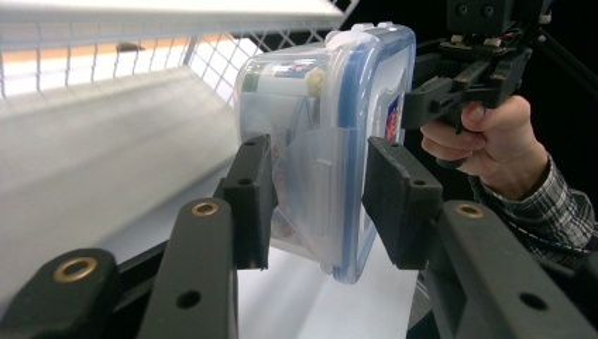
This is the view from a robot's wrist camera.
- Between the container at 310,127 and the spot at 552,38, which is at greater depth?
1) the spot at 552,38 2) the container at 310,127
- 1
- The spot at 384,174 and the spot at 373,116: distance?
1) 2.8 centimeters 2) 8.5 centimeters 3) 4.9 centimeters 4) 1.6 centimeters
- 3
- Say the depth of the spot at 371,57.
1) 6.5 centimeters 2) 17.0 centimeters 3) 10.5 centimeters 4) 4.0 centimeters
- 3
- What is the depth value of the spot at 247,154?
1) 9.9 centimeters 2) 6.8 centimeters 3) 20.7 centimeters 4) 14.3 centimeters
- 1
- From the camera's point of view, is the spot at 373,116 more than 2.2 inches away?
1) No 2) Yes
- 2
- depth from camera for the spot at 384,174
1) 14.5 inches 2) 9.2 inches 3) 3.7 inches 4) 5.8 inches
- 3
